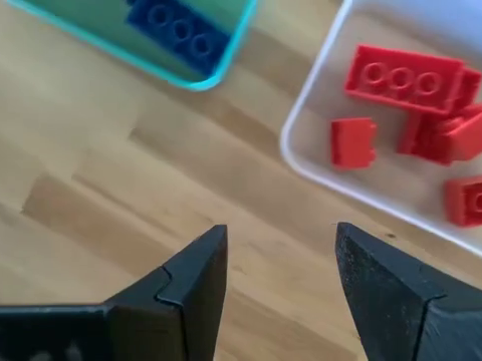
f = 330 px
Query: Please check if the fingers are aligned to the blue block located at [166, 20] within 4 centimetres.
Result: no
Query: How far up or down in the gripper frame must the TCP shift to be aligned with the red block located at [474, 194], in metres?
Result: down by 0.033 metres
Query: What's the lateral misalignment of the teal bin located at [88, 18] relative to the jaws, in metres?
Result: left by 0.130 metres
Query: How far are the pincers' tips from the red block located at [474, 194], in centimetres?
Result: 18.8 centimetres
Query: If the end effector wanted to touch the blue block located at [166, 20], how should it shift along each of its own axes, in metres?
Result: left by 0.068 metres, up by 0.080 metres, forward by 0.137 metres
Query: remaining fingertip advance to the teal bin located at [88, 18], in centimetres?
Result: 16.1 centimetres
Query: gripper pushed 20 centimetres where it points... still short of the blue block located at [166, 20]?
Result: no
